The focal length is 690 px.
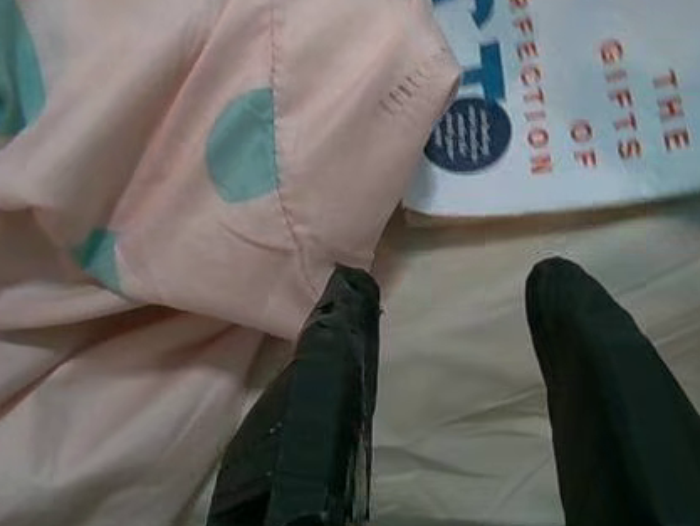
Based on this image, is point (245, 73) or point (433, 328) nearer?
point (245, 73)

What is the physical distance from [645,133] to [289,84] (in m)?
0.13

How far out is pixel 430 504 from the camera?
27.1 centimetres

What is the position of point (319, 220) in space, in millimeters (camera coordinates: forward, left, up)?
(192, 8, 12)

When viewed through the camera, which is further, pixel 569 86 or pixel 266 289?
pixel 569 86

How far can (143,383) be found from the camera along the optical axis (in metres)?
0.23

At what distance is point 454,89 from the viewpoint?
7.63 inches

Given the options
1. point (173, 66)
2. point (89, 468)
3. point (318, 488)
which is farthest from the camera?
point (89, 468)

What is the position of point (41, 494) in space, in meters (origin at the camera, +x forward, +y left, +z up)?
(0.221, 0.096, -0.072)

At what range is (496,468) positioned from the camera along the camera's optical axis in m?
0.27

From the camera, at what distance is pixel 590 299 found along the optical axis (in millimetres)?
90

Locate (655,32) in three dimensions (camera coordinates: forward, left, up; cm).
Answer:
(23.0, -10.6, 8.0)

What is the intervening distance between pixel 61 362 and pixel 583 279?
17.8 cm

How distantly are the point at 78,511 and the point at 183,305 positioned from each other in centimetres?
8.2

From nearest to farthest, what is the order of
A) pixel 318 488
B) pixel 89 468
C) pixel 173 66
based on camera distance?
pixel 318 488 < pixel 173 66 < pixel 89 468

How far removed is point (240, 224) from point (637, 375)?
135 millimetres

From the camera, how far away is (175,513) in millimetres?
250

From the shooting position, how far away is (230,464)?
76mm

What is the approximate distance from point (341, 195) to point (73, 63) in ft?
0.26

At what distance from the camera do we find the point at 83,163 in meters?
0.19

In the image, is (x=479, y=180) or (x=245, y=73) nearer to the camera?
(x=245, y=73)

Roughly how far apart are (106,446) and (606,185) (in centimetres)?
18.7

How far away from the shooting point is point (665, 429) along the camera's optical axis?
70 millimetres
